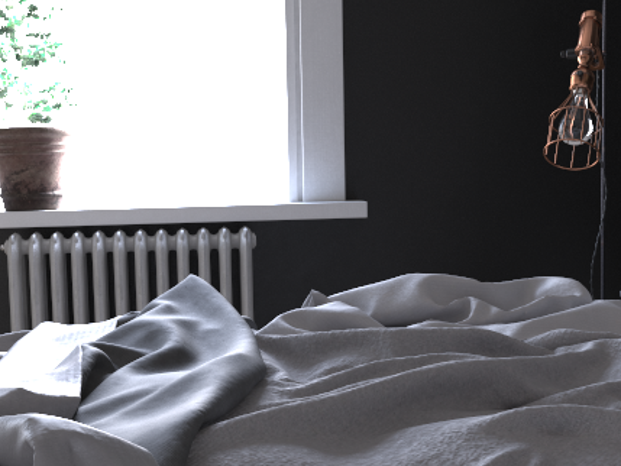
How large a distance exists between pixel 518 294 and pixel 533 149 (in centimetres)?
286

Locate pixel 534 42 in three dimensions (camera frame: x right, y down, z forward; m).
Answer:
(0.96, -0.82, 5.72)

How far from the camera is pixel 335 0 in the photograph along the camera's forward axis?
550cm

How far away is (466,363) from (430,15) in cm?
372

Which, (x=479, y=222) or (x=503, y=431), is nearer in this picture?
(x=503, y=431)

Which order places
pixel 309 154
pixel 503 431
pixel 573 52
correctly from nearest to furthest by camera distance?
pixel 503 431
pixel 573 52
pixel 309 154

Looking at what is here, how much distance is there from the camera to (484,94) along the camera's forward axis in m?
5.71

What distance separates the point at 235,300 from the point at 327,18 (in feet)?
4.18

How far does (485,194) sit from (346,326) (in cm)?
300

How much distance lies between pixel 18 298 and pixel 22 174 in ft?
1.69

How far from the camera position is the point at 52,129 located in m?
5.25

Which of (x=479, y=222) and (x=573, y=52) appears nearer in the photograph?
(x=573, y=52)

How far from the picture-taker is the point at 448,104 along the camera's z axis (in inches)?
224

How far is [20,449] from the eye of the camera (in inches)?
60.4

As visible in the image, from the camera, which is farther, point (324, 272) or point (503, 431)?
point (324, 272)

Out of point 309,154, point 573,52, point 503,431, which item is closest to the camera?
point 503,431

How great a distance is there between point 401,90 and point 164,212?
1185 mm

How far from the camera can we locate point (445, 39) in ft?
18.6

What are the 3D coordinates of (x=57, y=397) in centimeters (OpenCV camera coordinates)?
(-35, 22, 172)

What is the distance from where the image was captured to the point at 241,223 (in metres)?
5.65

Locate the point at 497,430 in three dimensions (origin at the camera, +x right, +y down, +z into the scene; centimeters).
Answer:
(27, 28, 183)

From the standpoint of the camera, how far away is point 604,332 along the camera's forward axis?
2.61 metres

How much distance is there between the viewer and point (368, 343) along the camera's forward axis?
2.54 m
